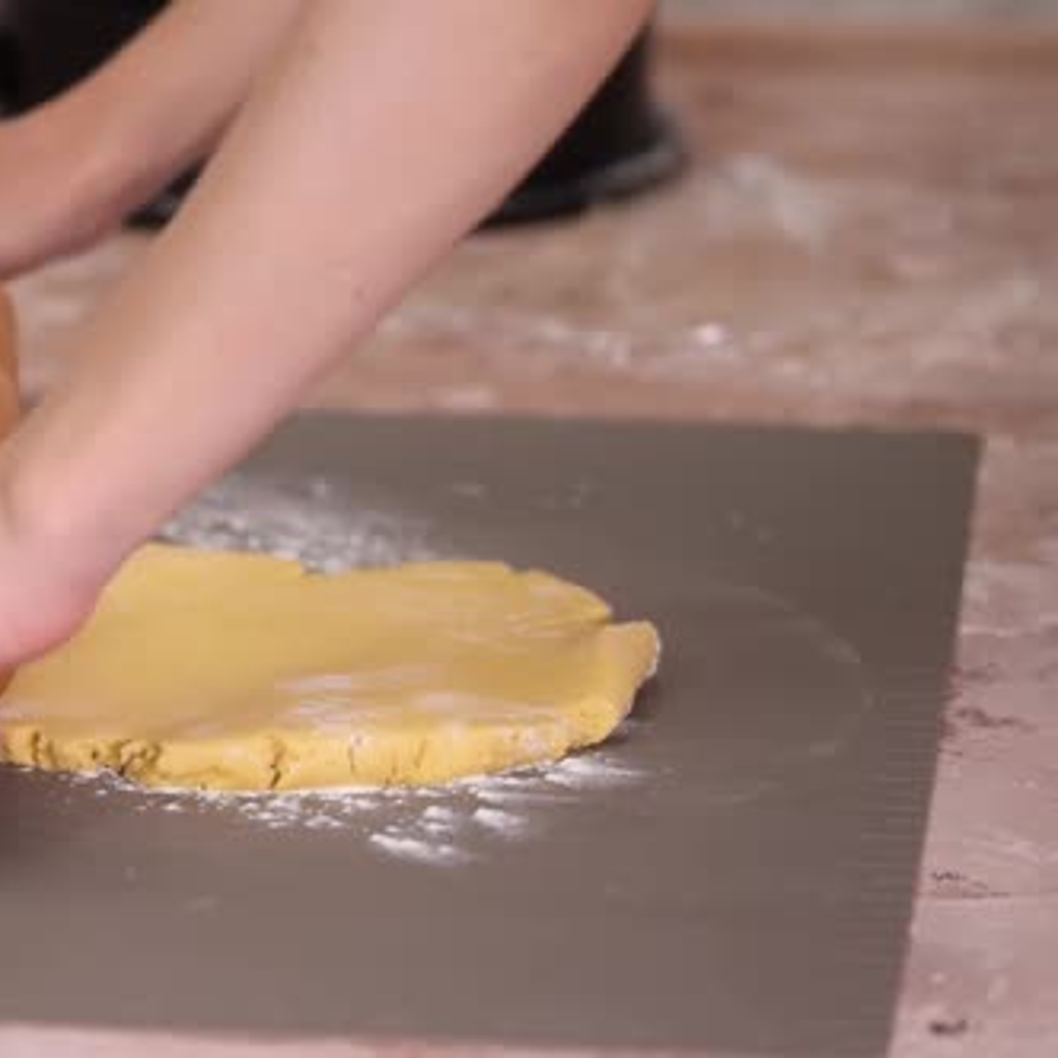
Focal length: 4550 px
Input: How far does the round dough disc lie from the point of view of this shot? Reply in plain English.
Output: I'd estimate 4.0 feet.
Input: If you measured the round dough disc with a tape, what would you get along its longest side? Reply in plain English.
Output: That's around 0.6 feet.
